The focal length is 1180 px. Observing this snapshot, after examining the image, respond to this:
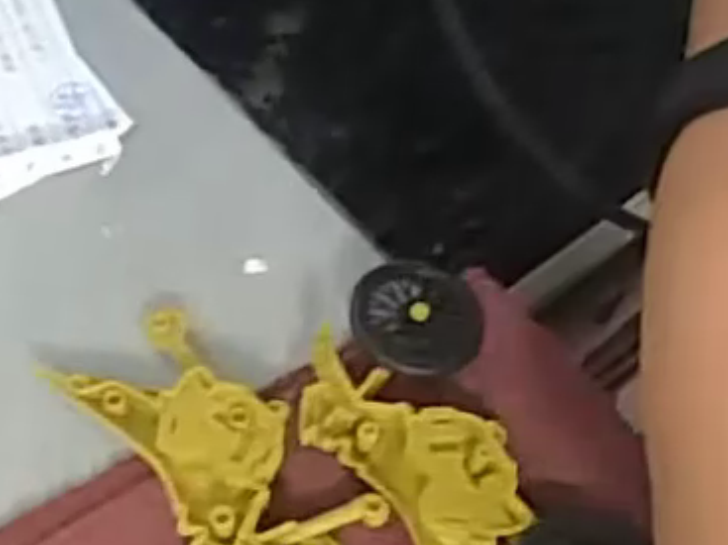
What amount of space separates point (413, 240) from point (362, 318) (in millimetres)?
285

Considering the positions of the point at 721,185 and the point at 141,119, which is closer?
the point at 721,185

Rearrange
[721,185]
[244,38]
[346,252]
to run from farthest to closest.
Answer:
[244,38]
[346,252]
[721,185]

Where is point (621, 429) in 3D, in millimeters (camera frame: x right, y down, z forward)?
(70, 43, 361)

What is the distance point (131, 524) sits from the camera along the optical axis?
0.33m

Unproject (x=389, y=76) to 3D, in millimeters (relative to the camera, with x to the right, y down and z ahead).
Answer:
(15, -121, 746)

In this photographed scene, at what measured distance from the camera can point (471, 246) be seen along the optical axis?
0.64 m

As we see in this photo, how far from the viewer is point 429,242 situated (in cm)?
64.2

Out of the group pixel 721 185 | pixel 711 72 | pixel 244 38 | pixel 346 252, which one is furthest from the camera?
pixel 244 38

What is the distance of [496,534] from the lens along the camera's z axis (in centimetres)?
33.3

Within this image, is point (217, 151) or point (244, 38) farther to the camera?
point (244, 38)

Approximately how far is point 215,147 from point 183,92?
0.03 meters

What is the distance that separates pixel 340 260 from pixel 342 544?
9.6 centimetres

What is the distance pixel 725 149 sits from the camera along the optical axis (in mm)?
287

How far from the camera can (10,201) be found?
15.06 inches

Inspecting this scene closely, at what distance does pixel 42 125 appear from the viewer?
39.9 cm

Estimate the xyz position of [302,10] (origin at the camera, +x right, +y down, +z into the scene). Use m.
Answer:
(-0.039, -0.167, 0.756)

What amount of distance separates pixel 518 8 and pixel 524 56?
1.69 inches

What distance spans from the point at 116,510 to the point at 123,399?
3.2cm

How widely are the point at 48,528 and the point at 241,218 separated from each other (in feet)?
0.40

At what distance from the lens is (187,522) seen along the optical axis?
0.32 metres

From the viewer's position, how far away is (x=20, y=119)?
40.0cm
